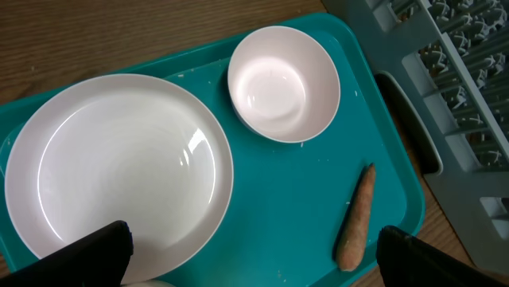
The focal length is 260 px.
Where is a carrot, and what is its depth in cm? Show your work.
Pixel: (348, 251)
Edge pixels: (345, 270), (372, 163)
Size in pixels = sqrt((372 - 345)**2 + (270 - 163)**2) = 110 px
True size ~ 12.7 cm
Depth = focal length * true size / size in pixels = 260 * 12.7 / 110 = 30.0 cm
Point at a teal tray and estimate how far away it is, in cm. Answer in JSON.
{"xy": [267, 249], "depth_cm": 28.0}
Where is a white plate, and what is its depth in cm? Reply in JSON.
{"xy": [121, 155], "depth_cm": 24.6}
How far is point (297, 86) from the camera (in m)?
0.305
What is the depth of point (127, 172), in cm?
24.7
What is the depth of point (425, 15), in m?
0.253
